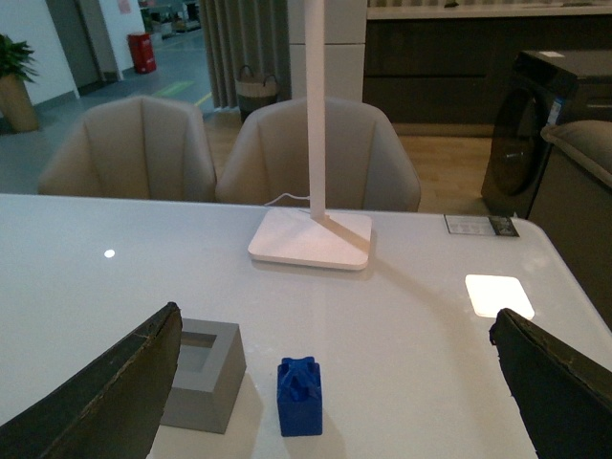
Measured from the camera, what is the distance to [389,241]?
0.735 meters

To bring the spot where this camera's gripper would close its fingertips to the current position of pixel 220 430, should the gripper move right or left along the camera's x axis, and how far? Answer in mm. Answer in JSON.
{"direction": "left", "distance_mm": 100}

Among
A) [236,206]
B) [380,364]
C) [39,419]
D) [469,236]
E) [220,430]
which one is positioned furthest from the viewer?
[236,206]

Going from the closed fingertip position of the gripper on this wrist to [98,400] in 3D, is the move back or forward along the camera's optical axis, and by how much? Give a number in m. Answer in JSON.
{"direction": "back", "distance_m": 0.034}

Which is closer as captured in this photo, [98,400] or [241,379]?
[98,400]

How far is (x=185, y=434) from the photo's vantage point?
1.351 feet

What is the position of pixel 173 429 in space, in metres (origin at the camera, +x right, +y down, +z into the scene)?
(-0.146, 0.215, 0.415)

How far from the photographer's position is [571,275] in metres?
0.644

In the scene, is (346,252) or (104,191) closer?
(346,252)

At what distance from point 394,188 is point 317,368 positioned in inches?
23.06

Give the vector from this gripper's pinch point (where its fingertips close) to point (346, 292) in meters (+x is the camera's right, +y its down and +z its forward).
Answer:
(0.057, 0.072, 0.517)

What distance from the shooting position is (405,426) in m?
0.422

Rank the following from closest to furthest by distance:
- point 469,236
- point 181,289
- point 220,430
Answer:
point 220,430 → point 181,289 → point 469,236

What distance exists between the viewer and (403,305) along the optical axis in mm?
589

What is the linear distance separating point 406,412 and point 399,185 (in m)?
0.557

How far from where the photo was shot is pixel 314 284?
0.636 meters

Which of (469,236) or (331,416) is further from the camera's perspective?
(469,236)

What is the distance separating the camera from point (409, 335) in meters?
0.538

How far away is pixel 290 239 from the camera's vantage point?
2.294ft

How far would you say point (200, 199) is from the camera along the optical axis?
97.5 cm

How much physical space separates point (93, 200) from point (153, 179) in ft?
0.615

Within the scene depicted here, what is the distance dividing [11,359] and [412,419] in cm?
52.0

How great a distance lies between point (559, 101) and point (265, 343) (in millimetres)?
1612

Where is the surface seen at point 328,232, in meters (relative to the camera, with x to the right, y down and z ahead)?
(0.041, -0.002, 0.715)

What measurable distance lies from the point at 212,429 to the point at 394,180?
0.665 metres

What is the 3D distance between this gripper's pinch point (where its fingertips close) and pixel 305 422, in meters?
0.340

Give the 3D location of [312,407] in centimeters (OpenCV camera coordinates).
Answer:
(0.6, 17.3, 37.8)
